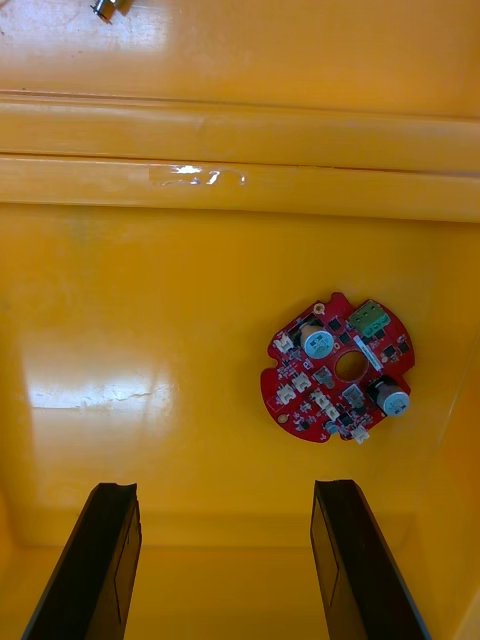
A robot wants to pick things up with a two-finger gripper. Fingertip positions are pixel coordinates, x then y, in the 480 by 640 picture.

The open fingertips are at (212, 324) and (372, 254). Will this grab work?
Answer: No

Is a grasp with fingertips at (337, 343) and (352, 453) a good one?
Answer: No

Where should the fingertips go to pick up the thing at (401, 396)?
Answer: [[272, 426], [413, 371]]

